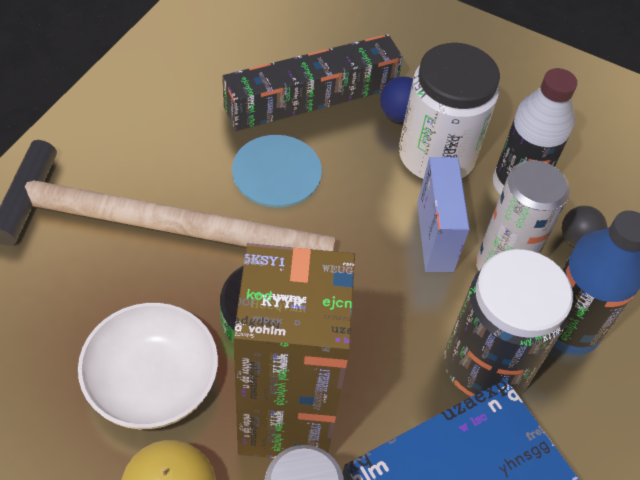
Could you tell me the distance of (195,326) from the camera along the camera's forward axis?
0.754m

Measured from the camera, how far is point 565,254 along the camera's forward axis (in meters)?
0.853

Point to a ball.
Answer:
(396, 98)

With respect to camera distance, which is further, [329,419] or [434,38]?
[434,38]

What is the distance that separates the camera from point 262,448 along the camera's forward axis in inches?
27.60

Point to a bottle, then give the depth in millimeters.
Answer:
(539, 125), 797 millimeters

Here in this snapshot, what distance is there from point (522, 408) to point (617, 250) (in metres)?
0.146

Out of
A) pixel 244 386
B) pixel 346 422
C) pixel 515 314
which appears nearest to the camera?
pixel 244 386

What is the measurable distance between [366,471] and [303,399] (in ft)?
0.270

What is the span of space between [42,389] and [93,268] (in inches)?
4.94

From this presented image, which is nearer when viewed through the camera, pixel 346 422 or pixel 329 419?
pixel 329 419

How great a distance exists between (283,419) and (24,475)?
22.3 cm

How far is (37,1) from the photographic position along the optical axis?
85.82 inches

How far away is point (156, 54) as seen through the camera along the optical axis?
3.182 feet

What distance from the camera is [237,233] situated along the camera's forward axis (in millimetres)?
814

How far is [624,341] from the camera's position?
0.802 meters

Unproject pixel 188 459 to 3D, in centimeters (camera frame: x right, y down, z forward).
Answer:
(-9.9, 16.4, 64.9)

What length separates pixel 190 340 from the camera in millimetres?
760

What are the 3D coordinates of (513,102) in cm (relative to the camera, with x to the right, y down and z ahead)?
(21.5, -15.3, 96.4)
